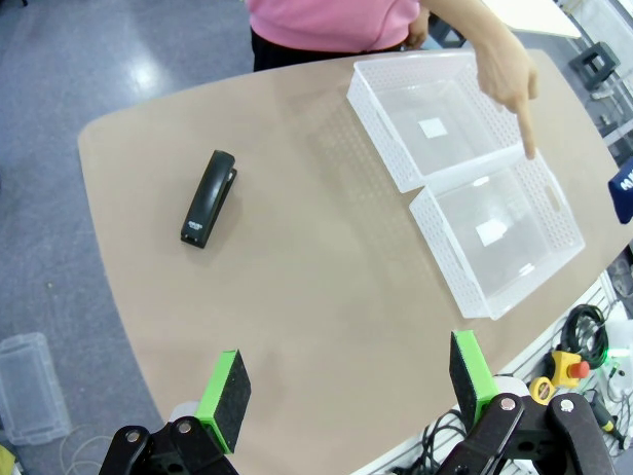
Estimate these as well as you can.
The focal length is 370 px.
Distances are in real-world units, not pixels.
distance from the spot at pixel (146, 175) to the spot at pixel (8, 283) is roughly 119.7 cm
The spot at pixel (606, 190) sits 75.1 cm from the camera.
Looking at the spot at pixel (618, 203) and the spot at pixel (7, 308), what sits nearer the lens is the spot at pixel (618, 203).
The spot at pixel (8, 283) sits 110.4 cm from the camera.
